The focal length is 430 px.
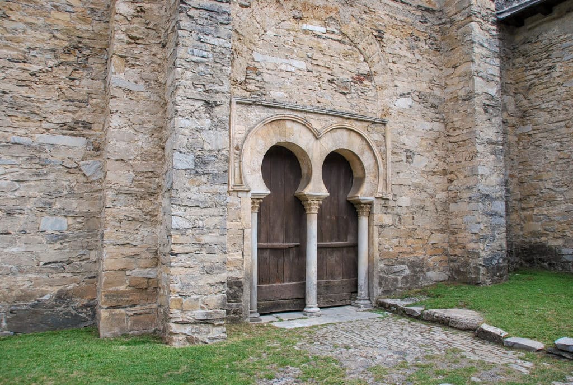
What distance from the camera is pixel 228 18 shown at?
5641 millimetres

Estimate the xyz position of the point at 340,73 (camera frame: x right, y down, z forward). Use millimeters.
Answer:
(920, -2021, 7285)

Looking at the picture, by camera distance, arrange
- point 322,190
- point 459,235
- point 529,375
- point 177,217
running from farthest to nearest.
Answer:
1. point 459,235
2. point 322,190
3. point 177,217
4. point 529,375

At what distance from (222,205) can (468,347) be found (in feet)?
11.2

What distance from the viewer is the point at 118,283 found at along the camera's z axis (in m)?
5.26

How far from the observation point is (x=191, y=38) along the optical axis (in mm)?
5379

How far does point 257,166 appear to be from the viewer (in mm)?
6336

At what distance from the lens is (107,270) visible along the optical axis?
5.20m

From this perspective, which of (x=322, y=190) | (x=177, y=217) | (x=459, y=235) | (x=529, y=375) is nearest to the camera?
(x=529, y=375)

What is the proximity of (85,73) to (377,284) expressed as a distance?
18.1ft

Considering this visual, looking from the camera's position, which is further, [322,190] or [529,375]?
[322,190]

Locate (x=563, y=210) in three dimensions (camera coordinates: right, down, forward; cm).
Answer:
(556, 36, 859)

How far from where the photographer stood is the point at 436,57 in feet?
27.7

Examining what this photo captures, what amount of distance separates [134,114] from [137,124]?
0.47 ft

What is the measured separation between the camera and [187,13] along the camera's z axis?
539cm

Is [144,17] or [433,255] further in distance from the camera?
[433,255]

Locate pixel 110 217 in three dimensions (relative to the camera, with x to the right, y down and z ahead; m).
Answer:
(-2.18, 0.31, 5.30)

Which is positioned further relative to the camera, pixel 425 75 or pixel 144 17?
pixel 425 75

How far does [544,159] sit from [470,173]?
2.25 meters

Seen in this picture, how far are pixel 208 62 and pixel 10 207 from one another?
9.81ft

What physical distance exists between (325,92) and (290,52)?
0.86 m

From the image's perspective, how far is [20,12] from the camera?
5.40 m

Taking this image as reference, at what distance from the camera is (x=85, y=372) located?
405cm
